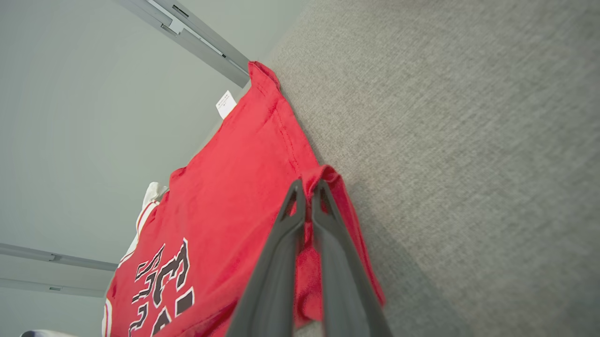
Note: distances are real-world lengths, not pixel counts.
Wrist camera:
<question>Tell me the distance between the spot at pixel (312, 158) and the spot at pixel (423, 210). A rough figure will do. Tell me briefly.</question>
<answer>About 3 inches, straight-line.</answer>
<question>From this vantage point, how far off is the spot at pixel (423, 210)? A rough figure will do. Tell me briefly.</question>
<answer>It's about 4 inches away.</answer>
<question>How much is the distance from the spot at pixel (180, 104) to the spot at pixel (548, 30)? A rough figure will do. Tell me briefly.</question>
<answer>Just about 25 inches.</answer>
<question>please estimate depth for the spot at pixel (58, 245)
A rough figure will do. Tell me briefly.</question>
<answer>The depth is 29 inches.</answer>
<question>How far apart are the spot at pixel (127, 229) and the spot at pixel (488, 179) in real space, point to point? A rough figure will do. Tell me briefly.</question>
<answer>That's roughly 39 inches.</answer>
